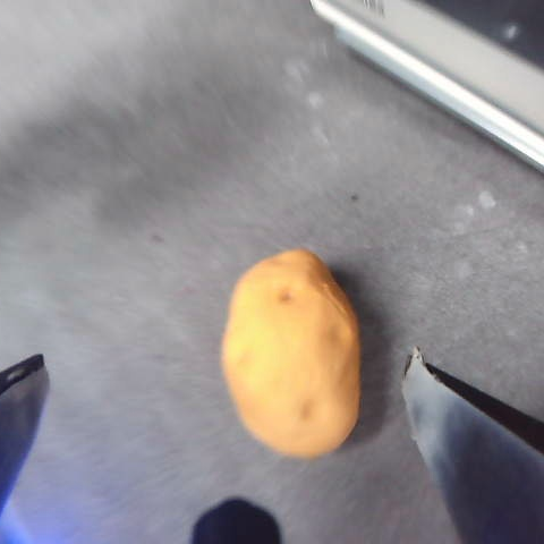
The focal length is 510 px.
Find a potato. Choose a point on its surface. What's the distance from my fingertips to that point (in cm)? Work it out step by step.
Where the fingertips would meet: at (227, 368), depth ≈ 13.4 cm
Potato: at (292, 351), depth ≈ 21.2 cm
Forward = object depth - fingertip depth = 21.2 - 13.4 = 7.8 cm
Right of the fingertips ≈ 2.7 cm
Down from the fingertips ≈ 0.8 cm
Distance = √(forward² + right² + down²) = √(7.8² + 2.7² + 0.8²) = 8.3 cm
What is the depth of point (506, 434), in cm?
8.9
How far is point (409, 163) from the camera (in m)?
0.300
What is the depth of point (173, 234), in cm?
31.9
